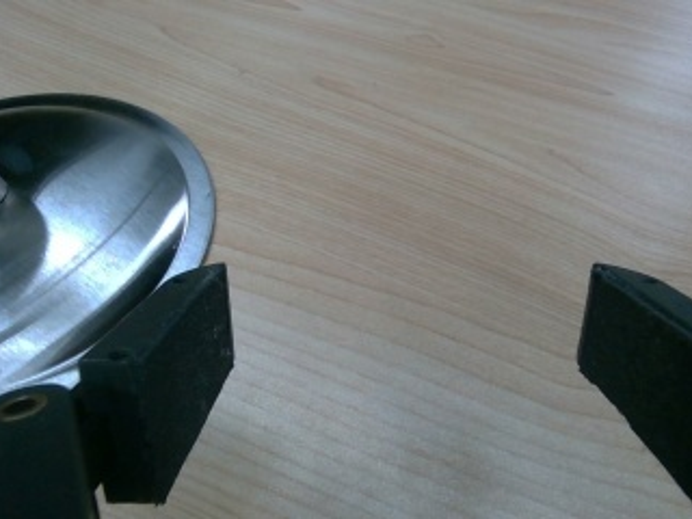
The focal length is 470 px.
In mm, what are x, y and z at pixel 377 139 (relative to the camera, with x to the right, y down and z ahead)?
(14, -52, 205)

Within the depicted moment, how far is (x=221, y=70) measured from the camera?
22.8 centimetres

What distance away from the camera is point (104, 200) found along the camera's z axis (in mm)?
178

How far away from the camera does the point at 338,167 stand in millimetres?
195

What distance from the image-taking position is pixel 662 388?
0.075 meters

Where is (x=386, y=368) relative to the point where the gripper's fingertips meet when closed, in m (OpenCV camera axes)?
(-0.001, 0.028, 0.037)

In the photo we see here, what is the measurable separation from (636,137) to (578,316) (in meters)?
0.107

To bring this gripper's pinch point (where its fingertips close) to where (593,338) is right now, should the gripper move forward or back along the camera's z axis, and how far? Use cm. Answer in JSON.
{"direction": "back", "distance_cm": 2.0}

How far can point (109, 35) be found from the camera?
24.0 cm

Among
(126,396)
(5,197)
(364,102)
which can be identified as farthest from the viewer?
(364,102)

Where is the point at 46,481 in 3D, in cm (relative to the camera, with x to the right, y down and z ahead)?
(-3.2, 2.3, 5.1)

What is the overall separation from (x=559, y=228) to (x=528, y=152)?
1.64 inches

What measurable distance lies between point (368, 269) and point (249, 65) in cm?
12.8

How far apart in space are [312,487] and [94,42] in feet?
0.762

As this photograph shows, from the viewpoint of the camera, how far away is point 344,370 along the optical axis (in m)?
0.148

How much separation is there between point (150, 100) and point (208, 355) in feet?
0.547

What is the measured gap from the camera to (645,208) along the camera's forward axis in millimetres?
187

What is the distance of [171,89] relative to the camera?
220 mm

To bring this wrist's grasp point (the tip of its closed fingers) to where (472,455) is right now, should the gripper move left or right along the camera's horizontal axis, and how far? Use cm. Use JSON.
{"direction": "right", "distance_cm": 2.3}

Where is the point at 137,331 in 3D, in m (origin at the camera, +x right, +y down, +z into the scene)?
(-0.031, 0.011, 0.072)

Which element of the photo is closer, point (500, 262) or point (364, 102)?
point (500, 262)

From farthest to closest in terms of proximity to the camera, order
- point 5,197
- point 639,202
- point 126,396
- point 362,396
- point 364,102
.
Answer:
point 364,102, point 639,202, point 5,197, point 362,396, point 126,396

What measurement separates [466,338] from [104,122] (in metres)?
0.169

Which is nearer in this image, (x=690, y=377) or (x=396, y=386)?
(x=690, y=377)

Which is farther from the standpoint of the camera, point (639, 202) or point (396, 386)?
point (639, 202)

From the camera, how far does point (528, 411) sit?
14.2 cm

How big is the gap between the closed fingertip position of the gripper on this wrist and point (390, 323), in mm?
48
